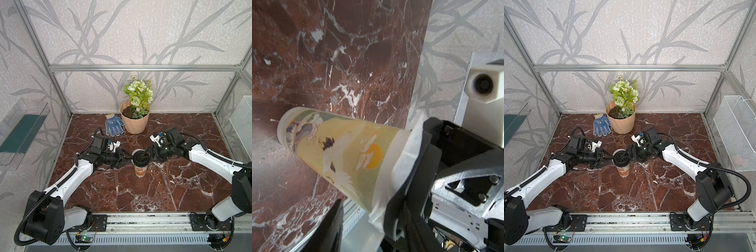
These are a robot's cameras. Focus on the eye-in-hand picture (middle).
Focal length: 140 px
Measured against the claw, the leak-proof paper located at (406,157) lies right.
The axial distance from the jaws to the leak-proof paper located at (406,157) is 0.6 inches.
